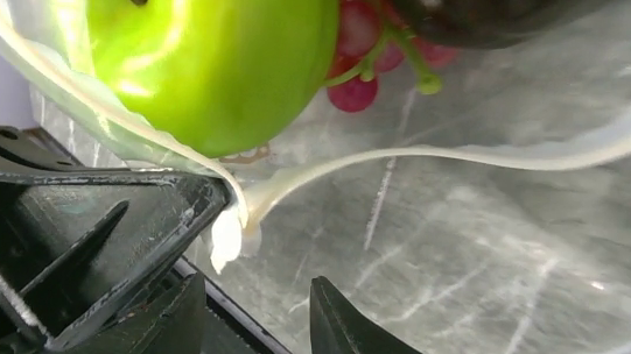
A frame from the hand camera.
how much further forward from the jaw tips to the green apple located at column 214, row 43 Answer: 0.022 m ahead.
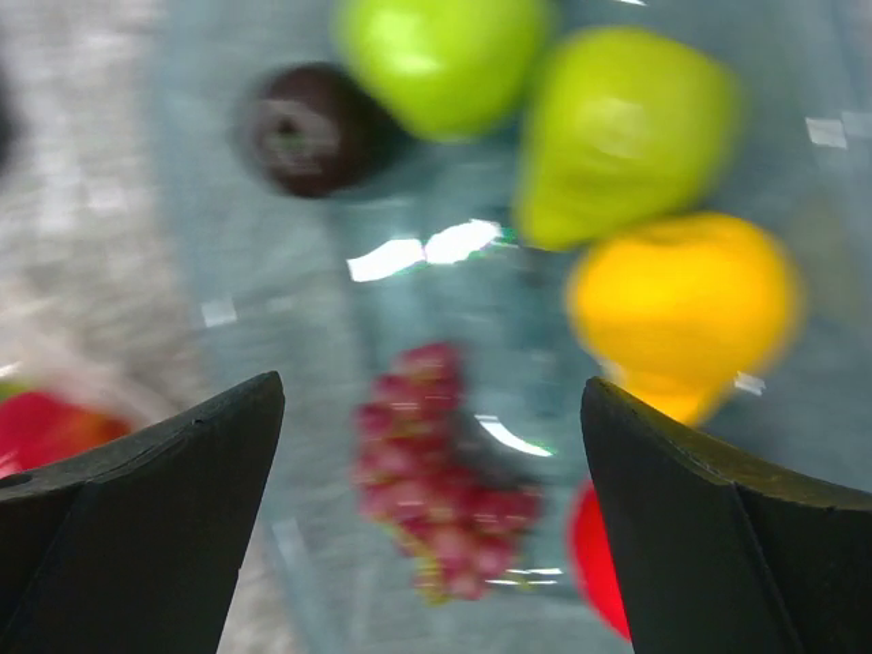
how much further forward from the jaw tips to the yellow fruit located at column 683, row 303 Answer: 0.040 m ahead.
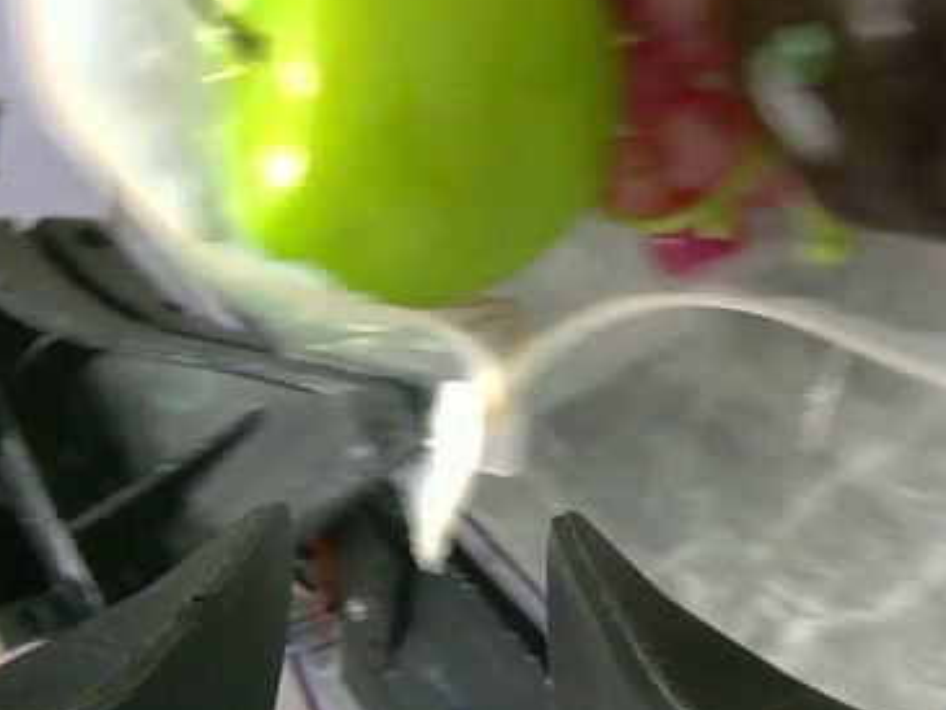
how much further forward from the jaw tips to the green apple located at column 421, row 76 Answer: 0.054 m ahead.
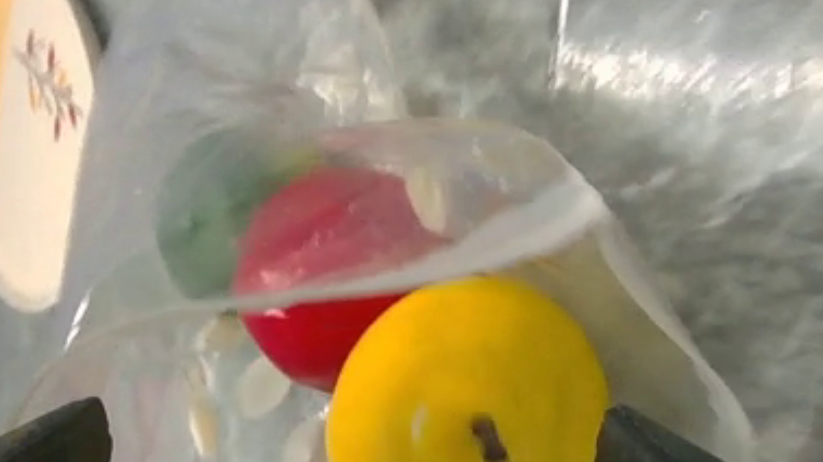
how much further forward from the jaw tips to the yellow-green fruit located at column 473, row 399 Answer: 0.048 m ahead.
